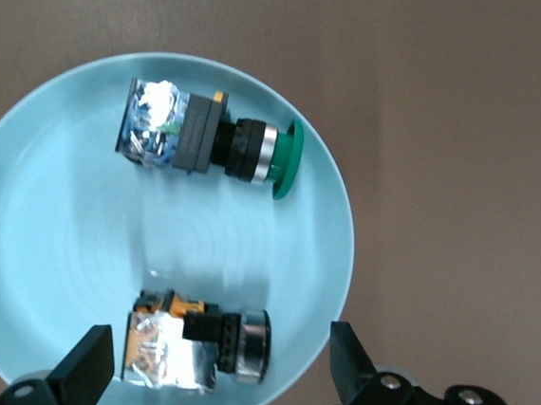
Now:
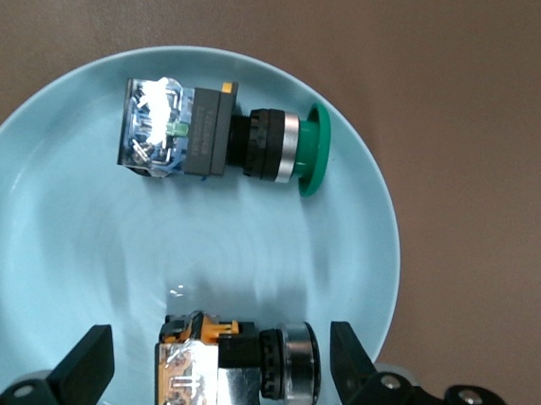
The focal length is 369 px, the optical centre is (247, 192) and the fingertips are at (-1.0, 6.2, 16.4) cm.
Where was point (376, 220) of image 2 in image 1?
[336, 228]
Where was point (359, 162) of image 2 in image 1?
[327, 175]
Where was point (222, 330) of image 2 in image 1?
[189, 308]
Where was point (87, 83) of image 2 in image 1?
[97, 77]
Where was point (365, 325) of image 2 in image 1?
[317, 320]
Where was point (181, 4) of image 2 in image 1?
[189, 15]
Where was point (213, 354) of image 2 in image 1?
[178, 326]
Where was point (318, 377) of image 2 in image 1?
[267, 357]
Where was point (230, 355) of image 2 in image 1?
[193, 330]
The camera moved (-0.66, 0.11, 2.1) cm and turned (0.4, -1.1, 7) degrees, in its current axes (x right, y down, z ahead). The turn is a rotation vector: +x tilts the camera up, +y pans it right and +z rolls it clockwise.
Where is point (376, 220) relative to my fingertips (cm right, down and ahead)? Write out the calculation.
Same point in image 1: (336, 228)
Lens distortion: small
Without the rotation = (336, 228) rotated by (-0.4, 1.1, -7) degrees = (347, 219)
Shift in x = 347 − 376 = -29 px
Pixels from centre = 347 − 247 = 100 px
Depth = (focal length × move right − pixels from centre × move ahead) ÷ shift = (369 × (-0.66) − 100 × 2.1) ÷ (-29) = (-243.54 − 210) ÷ (-29) = -453.54 ÷ (-29) = 15.6 cm
Right of the camera = (x − centre x) × depth ÷ focal length = (376 − 247) × 15.6 ÷ 369 = 5.5 cm
Down from the camera = (y − centre y) × depth ÷ focal length = (220 − 192) × 15.6 ÷ 369 = 1.2 cm
From the fingertips = (right, down, depth) − fingertips = (5.5, 1.2, 15.6) − (-1.0, 6.2, 16.4) = (6.5, -5.0, -0.8) cm
Is that point where the fingertips would close? no
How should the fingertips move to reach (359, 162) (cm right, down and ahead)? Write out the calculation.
Same point in image 1: (327, 175)
Lens distortion: small
Without the rotation = (327, 175) rotated by (-0.4, 1.1, -7) degrees = (332, 167)
Shift in x = 332 − 359 = -27 px
Pixels from centre = 332 − 247 = 85 px
Depth = (focal length × move right − pixels from centre × move ahead) ÷ shift = (369 × (-0.66) − 85 × 2.1) ÷ (-27) = (-243.54 − 178.5) ÷ (-27) = -422.04 ÷ (-27) = 15.6 cm
Right of the camera = (x − centre x) × depth ÷ focal length = (359 − 247) × 15.6 ÷ 369 = 4.7 cm
Down from the camera = (y − centre y) × depth ÷ focal length = (162 − 192) × 15.6 ÷ 369 = -1.3 cm
From the fingertips = (right, down, depth) − fingertips = (4.7, -1.3, 15.6) − (-1.0, 6.2, 16.4) = (5.7, -7.5, -0.8) cm
Is that point where the fingertips would close? no
